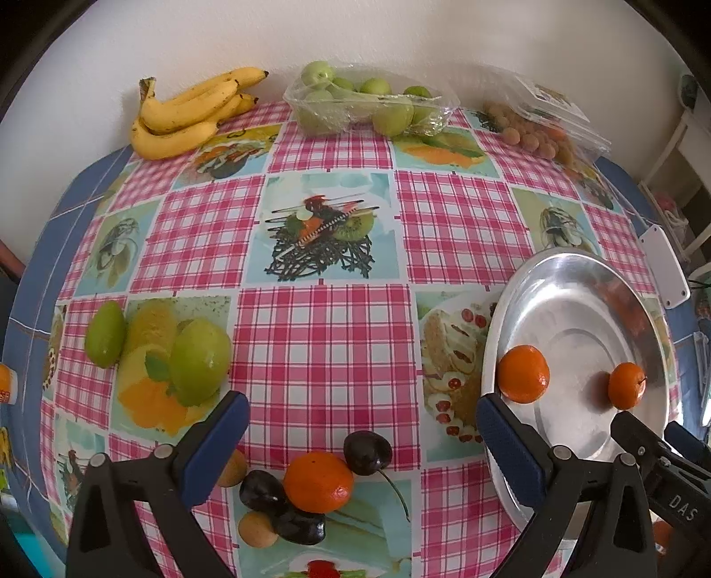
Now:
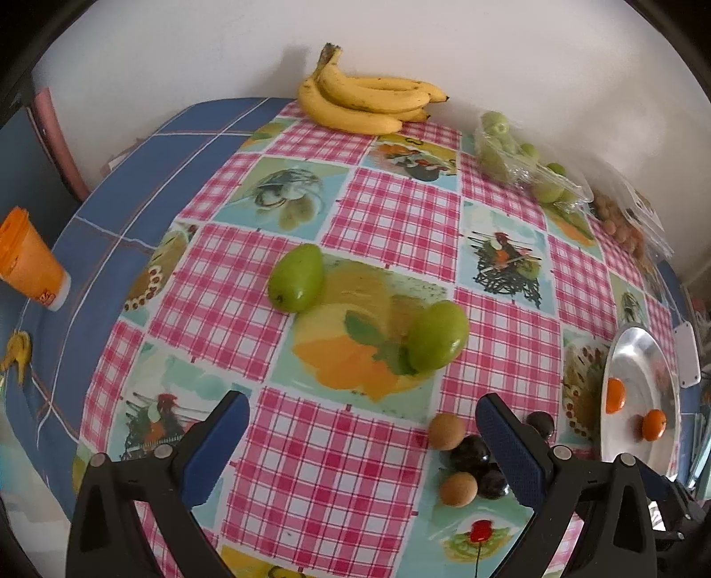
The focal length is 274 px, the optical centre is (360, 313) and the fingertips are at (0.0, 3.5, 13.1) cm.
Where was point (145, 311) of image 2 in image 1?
[52, 388]
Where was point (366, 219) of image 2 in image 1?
[165, 249]
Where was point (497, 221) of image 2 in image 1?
[310, 183]
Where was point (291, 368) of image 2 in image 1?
[119, 414]
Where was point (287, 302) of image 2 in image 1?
[100, 359]
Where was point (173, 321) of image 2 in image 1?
[64, 392]
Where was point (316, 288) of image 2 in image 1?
[120, 338]
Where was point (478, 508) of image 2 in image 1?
[309, 548]
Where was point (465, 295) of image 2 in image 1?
[251, 297]
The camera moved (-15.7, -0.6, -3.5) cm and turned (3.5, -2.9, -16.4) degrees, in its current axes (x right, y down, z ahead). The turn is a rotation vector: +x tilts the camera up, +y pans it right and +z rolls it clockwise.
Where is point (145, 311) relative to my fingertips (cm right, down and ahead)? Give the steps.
Same point in image 1: (52, 388)
Lens distortion: too large to triangulate
Depth ≈ 19.4 cm
Right of the camera ≈ -19.7 cm
Down from the camera ≈ -0.1 cm
Offset = (right, down, depth) - fingertips = (-19.7, -0.1, 19.4) - (0.0, 3.5, 13.1) = (-19.7, -3.6, 6.3) cm
Is that point where the fingertips would close? no
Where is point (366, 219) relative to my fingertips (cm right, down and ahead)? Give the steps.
Same point in image 1: (165, 249)
Lens distortion: too large to triangulate
Depth ≈ 25.5 cm
Right of the camera ≈ 0.6 cm
Down from the camera ≈ -9.1 cm
Offset = (right, down, depth) - fingertips = (0.6, -9.1, 25.5) - (0.0, 3.5, 13.1) = (0.6, -12.6, 12.4) cm
Is that point where the fingertips would close? no
